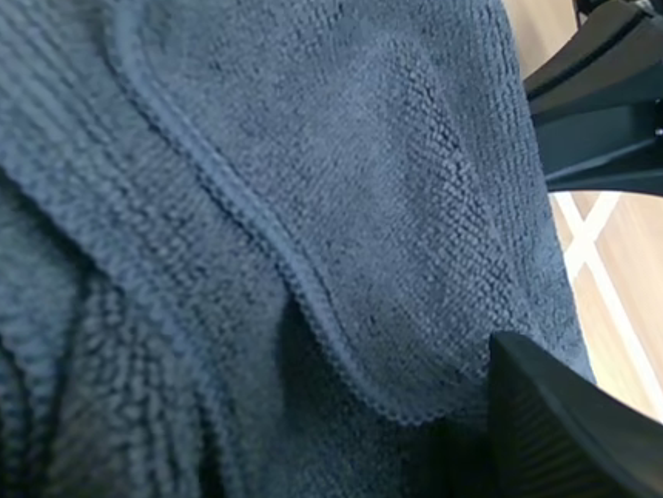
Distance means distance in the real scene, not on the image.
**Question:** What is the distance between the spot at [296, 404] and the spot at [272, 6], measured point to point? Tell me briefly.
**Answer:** 0.078 metres or so.

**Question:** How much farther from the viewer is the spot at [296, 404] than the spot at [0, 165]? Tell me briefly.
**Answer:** About 0.031 metres further away.

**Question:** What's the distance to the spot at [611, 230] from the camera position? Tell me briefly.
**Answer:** Looks like 0.268 metres.

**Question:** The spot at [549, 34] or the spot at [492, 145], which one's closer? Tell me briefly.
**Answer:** The spot at [492, 145] is closer to the camera.

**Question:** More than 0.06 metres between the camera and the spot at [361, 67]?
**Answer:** Yes

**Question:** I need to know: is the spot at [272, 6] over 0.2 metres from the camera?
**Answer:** No

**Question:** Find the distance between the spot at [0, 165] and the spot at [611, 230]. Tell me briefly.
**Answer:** It's about 0.254 metres.

